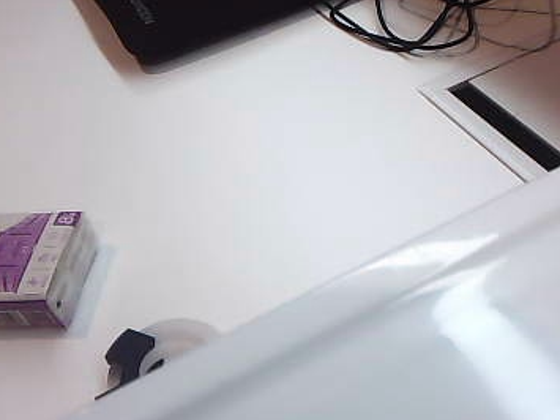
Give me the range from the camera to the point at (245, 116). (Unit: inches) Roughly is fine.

17 in.

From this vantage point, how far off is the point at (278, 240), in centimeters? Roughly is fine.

Looks like 37 cm.

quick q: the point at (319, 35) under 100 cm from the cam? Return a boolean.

True

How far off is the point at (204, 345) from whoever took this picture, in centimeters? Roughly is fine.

That's 31 cm.

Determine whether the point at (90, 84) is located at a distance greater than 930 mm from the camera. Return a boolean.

False

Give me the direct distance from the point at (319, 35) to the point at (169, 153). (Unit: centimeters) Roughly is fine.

Straight line: 14 cm.

